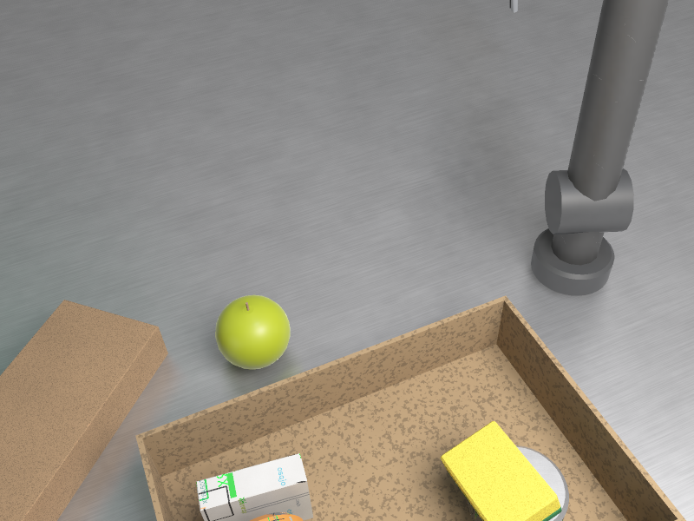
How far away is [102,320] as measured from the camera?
2.478 feet

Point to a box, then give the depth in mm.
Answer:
[257, 491], 585 mm

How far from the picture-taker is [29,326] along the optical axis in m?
0.818

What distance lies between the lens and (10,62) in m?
1.241

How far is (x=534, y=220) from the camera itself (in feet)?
2.975

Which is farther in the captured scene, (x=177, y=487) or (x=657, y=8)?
(x=177, y=487)

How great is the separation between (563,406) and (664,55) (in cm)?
75.7

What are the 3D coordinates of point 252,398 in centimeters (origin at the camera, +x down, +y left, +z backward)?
(12.6, 8.7, -65.2)

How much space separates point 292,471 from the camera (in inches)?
23.50

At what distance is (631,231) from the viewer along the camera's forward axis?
88.5 centimetres

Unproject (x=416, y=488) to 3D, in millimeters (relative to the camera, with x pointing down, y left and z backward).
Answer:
(211, -65, -658)

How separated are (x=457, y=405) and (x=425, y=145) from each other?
1.437 feet

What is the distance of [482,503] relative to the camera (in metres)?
0.578

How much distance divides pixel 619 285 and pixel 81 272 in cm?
64.6

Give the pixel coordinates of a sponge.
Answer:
[500,478]

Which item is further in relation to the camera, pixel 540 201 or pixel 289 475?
pixel 540 201

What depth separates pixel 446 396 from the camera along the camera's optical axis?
726 millimetres

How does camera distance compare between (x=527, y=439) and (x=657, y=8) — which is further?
(x=527, y=439)

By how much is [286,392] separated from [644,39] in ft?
1.470
